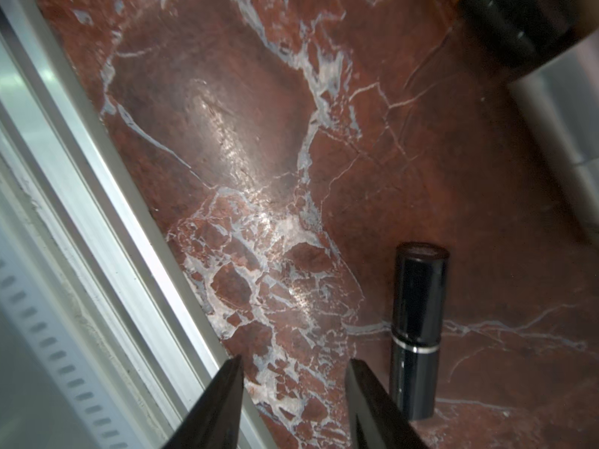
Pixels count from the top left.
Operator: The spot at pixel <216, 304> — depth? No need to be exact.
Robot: 6 inches.
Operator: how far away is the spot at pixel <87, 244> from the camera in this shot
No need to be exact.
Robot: 6 inches.
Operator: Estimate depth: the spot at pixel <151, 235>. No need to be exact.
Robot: 5 inches.
